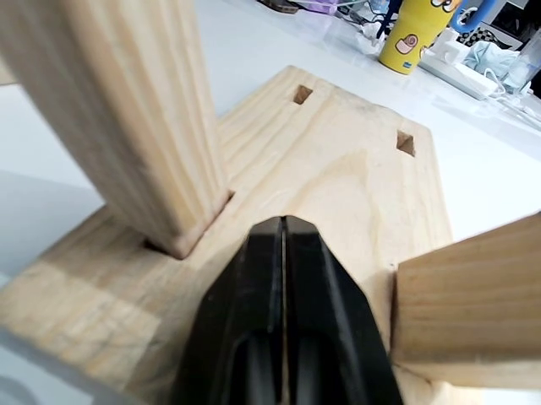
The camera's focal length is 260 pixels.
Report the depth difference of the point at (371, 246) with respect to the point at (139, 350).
0.044 m more distance.

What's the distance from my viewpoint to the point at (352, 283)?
It's roughly 0.068 m from the lens.

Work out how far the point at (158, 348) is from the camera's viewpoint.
Close to 0.070 m.

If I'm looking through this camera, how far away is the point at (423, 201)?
It's roughly 0.146 m from the lens.

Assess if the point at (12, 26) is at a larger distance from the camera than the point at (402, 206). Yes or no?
no

